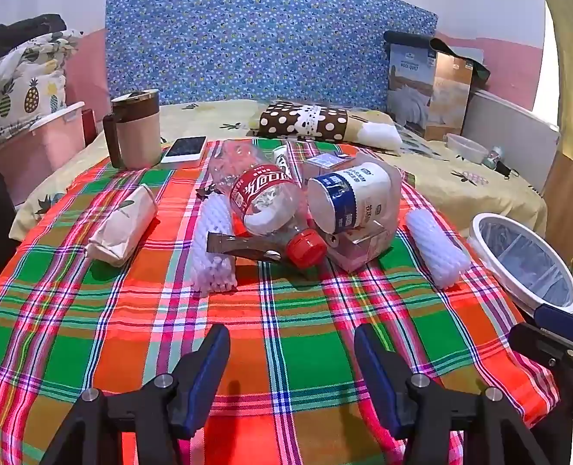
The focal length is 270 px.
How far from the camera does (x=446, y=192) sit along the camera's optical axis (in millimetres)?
668

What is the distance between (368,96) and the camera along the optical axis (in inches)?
55.78

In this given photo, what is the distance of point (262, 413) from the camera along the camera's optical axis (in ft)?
0.417

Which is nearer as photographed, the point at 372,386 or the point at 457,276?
the point at 372,386

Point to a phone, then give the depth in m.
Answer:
[185,149], 0.451 m

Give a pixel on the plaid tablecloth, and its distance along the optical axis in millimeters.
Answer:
(297, 345), 169 millimeters

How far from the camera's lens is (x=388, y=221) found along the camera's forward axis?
0.230m

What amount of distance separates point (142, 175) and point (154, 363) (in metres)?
0.325

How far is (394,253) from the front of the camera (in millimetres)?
265

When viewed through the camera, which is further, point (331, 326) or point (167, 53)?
point (167, 53)

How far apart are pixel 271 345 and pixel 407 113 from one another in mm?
1482

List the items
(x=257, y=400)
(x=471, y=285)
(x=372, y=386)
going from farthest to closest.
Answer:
1. (x=471, y=285)
2. (x=257, y=400)
3. (x=372, y=386)

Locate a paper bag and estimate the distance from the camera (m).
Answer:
(124, 224), 0.216 m

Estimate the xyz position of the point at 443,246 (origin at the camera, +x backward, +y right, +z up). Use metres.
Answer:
(-0.232, 0.155, -0.011)

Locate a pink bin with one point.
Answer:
[33,147]

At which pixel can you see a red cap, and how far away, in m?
(306, 248), 0.202 m

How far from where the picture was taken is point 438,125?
114.5 cm

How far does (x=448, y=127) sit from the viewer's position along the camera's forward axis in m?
1.163

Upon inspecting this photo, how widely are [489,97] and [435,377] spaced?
5.004 ft

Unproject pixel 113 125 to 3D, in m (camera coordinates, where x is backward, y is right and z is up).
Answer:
(-0.324, -0.264, 0.172)

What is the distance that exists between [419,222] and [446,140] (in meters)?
1.254

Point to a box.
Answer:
(431, 90)

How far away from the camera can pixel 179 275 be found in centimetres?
21.9
